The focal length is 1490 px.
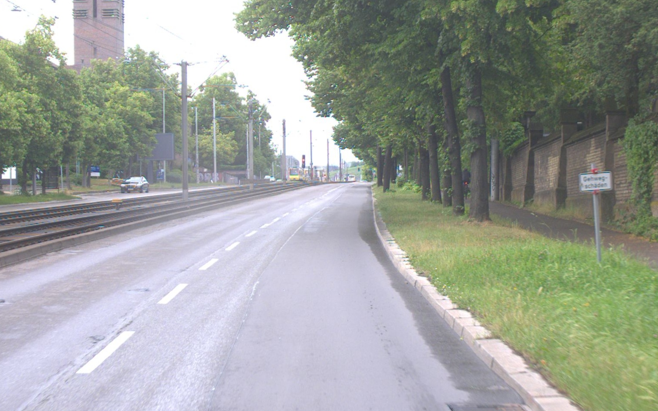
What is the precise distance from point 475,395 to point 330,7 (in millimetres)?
28001

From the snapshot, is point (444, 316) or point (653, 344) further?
point (444, 316)

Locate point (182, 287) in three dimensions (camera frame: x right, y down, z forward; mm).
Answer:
(-1937, 1082, 19614)

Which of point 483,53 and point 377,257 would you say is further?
point 483,53

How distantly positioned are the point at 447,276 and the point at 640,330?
8.06m

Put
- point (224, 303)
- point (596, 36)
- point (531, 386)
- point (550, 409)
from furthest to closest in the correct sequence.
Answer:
point (596, 36) → point (224, 303) → point (531, 386) → point (550, 409)

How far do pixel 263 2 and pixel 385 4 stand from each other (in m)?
3.49

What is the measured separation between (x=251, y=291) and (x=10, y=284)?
3.36 meters

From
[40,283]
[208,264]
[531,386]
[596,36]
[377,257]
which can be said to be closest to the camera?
[531,386]

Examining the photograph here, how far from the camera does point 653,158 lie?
31490 millimetres

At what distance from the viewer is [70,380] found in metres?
11.1

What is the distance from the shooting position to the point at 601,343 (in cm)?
1050

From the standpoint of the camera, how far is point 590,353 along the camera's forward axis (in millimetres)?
10560

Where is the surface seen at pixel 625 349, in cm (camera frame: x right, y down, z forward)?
(203, 98, 1023)

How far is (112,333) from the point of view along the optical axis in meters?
14.5

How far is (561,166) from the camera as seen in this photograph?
49.8m

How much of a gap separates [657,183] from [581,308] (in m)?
18.6

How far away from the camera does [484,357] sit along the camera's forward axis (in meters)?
12.6

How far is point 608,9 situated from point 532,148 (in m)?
33.7

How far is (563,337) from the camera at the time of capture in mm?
11490

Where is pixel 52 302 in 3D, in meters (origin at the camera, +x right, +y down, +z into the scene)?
(-3.22, 1.13, 17.29)

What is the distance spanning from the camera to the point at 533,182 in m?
59.8

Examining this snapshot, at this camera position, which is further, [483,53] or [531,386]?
[483,53]
